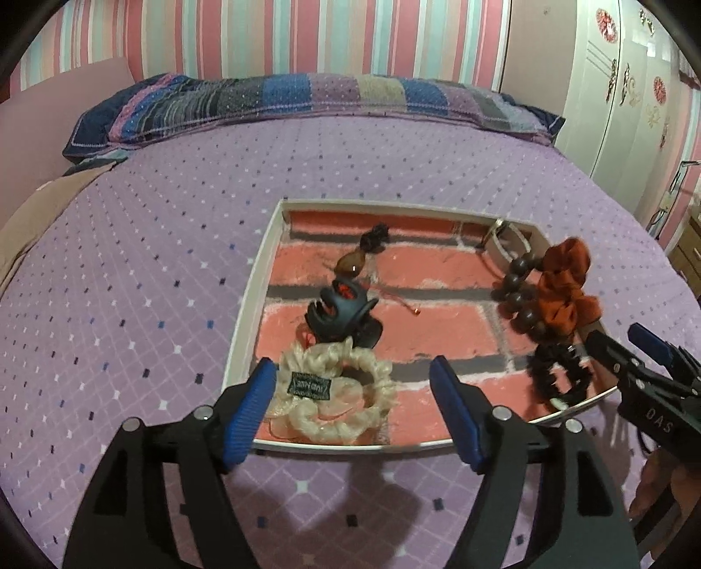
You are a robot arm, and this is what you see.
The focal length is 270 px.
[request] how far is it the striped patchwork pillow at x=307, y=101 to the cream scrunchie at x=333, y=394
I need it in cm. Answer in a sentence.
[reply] My estimate is 90.1 cm.
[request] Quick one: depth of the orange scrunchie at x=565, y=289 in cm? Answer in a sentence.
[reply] I'd estimate 19.1 cm.
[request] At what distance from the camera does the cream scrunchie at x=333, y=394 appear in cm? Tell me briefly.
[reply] Around 16.4 cm.
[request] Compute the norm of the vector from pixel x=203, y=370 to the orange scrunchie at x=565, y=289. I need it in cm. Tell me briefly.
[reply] Around 31.8 cm.
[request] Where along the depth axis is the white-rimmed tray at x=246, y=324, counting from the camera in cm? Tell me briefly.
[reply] Approximately 18.2 cm.
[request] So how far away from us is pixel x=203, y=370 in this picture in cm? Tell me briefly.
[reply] 17.9 cm from the camera.
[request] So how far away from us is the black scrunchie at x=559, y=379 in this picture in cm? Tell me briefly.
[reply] Roughly 18.1 cm.
